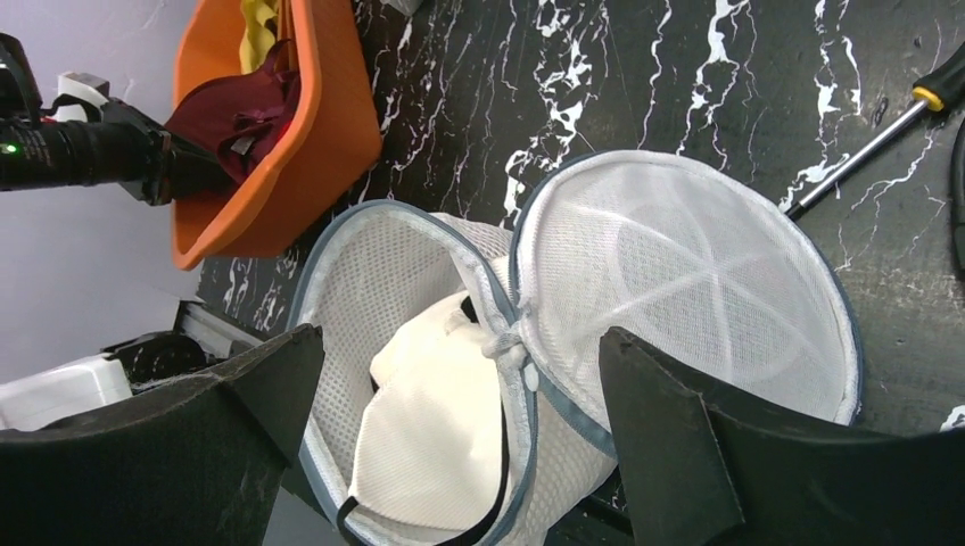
1. Which of the image's two halves, right or left, should you print if you want the part of the orange bin located at column 249, row 222 out of the print?
right
2. If the gripper moved sideways into the screwdriver located at column 939, row 88, which side of the gripper, left or right, would trail behind the contact, as the camera sees it?
left
3. Dragging the orange bin located at column 249, row 222 to the left in the image: toward the centre or away from the centre?
away from the centre
